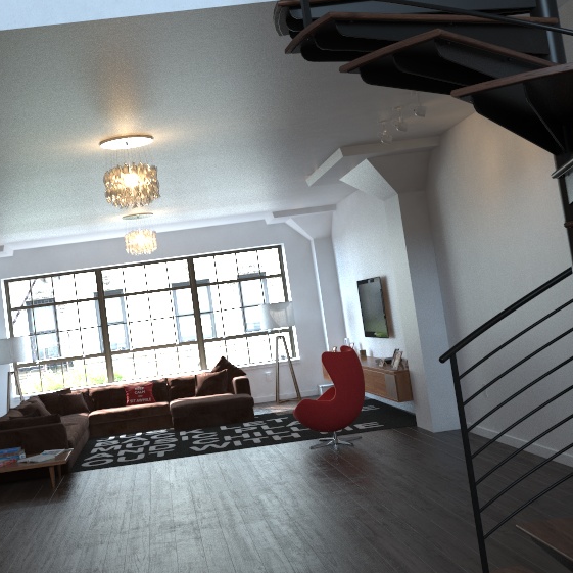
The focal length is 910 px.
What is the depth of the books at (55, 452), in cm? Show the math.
Edges: (40, 453), (71, 451)
Real size ≈ 33.1 cm
Size in pixels = sqrt((71 - 40)^2 + (453 - 451)^2) = 31 px
Distance from the camera = focal length * real size / size in pixels = 910 * 33.1 / 31 = 971.6 cm
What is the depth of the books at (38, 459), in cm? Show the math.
Edges: (17, 462), (55, 455)
Real size ≈ 39.2 cm
Size in pixels = sqrt((55 - 17)^2 + (462 - 455)^2) = 39 px
Distance from the camera = focal length * real size / size in pixels = 910 * 39.2 / 39 = 914.7 cm
